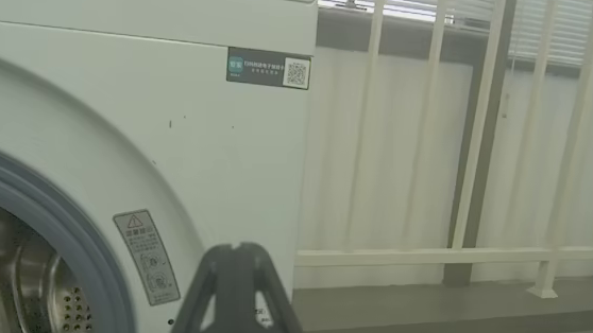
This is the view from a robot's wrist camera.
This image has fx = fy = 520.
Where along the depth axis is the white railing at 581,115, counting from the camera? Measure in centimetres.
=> 144.9 centimetres
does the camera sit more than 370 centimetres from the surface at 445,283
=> nope
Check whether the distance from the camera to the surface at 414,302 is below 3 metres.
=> yep
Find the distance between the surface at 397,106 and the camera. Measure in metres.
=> 1.376 metres
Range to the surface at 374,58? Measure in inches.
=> 50.3 inches
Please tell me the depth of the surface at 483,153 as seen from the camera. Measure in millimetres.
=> 1449 millimetres
